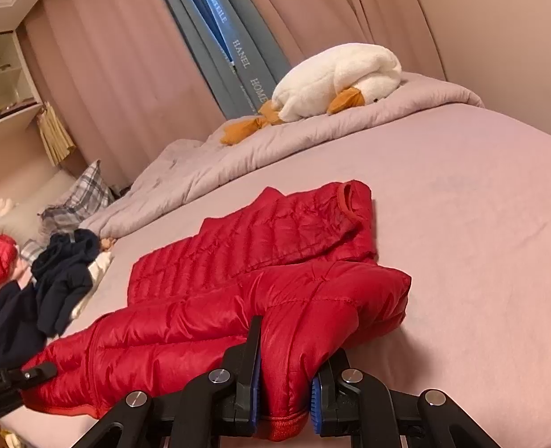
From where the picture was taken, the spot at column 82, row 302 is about 635 mm away.
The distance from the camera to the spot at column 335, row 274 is 114 mm.
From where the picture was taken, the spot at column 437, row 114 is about 635 mm away.
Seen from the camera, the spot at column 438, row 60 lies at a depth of 1172 mm.
